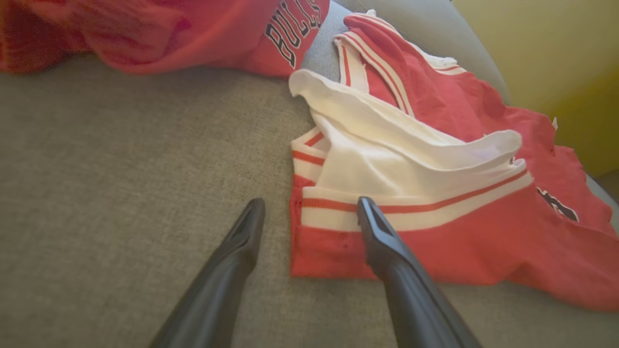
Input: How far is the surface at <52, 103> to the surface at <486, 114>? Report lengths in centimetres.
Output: 35.5 cm
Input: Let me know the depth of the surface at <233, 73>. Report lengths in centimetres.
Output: 13.0 cm
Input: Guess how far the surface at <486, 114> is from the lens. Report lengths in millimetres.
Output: 265 mm
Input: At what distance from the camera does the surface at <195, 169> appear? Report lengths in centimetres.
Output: 9.8 cm
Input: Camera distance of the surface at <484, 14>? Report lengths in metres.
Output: 0.936 m
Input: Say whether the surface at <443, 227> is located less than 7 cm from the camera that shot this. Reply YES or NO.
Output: NO
